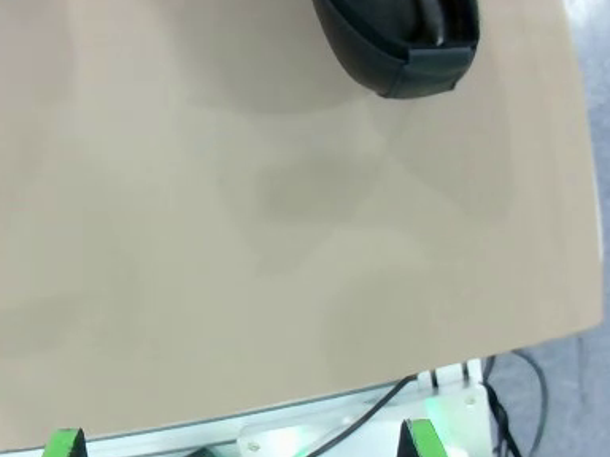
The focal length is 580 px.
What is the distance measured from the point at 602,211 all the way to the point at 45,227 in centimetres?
122.0

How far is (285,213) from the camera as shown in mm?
326

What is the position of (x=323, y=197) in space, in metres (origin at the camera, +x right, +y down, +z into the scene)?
(0.010, -0.017, 0.323)

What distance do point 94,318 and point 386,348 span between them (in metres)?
0.186

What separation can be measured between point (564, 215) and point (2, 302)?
1.186 ft

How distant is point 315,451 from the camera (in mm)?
508

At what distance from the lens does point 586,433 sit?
1.399 m

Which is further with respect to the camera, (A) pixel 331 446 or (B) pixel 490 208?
(A) pixel 331 446

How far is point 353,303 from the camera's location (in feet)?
1.127

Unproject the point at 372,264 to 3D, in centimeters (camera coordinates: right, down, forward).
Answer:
(4.0, 2.0, 33.5)

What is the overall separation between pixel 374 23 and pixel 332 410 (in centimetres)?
37.9

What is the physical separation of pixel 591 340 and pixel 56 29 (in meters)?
1.387

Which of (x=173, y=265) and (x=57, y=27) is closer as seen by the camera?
(x=57, y=27)

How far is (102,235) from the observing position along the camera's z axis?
32.9 cm

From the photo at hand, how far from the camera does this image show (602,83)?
1122 mm

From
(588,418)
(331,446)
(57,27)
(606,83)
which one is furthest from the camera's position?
(588,418)

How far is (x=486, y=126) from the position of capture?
0.310m

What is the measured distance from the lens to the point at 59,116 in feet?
1.006

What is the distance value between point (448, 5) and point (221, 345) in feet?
0.784

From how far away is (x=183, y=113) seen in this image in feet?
1.009

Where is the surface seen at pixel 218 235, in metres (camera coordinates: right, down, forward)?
(-0.050, 0.004, 0.330)

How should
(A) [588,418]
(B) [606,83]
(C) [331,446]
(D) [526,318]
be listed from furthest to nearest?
(A) [588,418] → (B) [606,83] → (C) [331,446] → (D) [526,318]
